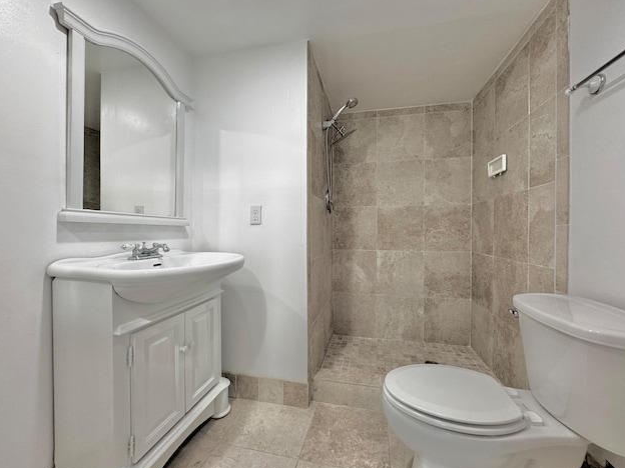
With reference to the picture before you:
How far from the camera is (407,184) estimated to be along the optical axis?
6.86 ft

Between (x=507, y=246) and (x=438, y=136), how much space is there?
1.05m

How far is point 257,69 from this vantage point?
1.48m

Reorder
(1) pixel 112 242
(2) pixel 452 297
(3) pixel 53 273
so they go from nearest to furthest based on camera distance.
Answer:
1. (3) pixel 53 273
2. (1) pixel 112 242
3. (2) pixel 452 297

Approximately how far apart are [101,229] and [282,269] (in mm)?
841

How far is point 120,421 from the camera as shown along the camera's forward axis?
0.83 meters

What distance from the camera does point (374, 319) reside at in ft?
7.01

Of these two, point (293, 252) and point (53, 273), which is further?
point (293, 252)

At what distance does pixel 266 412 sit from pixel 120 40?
6.42 ft

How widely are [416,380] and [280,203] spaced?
1049 mm

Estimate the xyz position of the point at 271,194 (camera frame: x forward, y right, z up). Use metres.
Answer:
(1.45, -0.23, 0.23)

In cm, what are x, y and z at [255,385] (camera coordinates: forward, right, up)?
(148, -33, -89)

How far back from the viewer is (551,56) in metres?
1.14

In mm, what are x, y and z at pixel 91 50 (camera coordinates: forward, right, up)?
(1039, -897, 747)

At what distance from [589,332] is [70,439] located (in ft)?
5.37

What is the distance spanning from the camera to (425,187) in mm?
2060

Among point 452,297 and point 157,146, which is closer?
point 157,146

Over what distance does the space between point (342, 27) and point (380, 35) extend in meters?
0.22

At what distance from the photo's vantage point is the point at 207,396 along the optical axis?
4.15ft

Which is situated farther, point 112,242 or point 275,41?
point 275,41

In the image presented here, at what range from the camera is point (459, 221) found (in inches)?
79.2

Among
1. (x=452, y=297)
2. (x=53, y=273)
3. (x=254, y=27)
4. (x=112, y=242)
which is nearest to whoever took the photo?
(x=53, y=273)

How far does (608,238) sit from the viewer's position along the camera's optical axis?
0.87m
